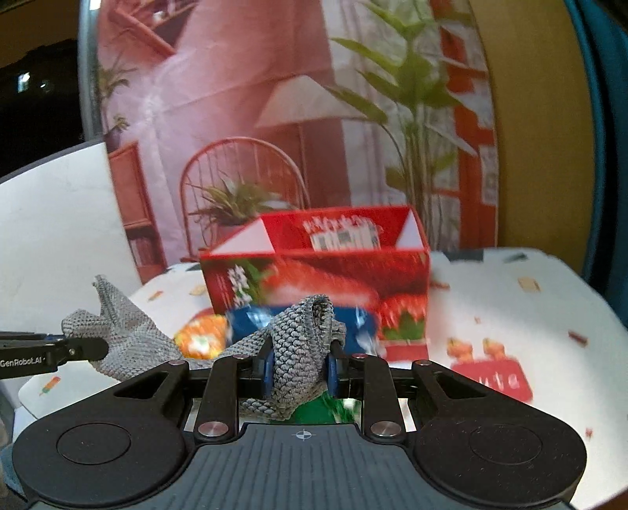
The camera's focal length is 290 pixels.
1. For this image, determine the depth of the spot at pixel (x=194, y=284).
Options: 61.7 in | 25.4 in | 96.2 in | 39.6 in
25.4 in
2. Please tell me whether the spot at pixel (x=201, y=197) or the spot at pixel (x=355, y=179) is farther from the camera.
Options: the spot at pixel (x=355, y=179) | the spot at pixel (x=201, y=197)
the spot at pixel (x=201, y=197)
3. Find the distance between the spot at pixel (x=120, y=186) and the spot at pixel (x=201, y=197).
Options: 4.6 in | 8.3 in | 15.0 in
15.0 in
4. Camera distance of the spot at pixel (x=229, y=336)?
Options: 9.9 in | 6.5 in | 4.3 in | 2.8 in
9.9 in
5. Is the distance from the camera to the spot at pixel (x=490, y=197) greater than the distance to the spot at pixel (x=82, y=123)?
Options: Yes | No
No
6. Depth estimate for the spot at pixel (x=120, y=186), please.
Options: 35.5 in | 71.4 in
35.5 in
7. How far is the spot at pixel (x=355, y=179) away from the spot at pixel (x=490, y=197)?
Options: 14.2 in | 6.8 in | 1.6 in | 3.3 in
14.2 in
